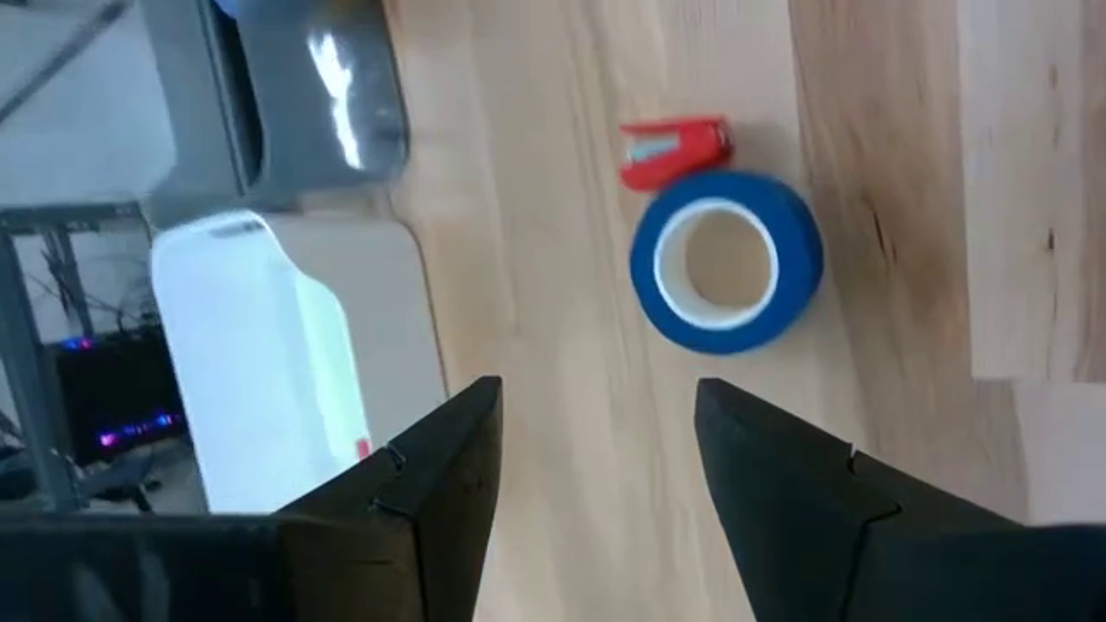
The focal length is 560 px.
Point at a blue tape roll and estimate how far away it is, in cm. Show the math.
Position in the image: (712, 329)
Edge pixels: (631, 262), (823, 262)
Span in pixels = 823 − 631 = 192 px
True span ≈ 6.3 cm
Distance from the camera = focal length × true span ÷ span in pixels = 560 × 6.3 ÷ 192 = 18.4 cm
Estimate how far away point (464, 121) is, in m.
0.269
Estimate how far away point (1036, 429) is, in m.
0.167
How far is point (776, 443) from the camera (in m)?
0.077
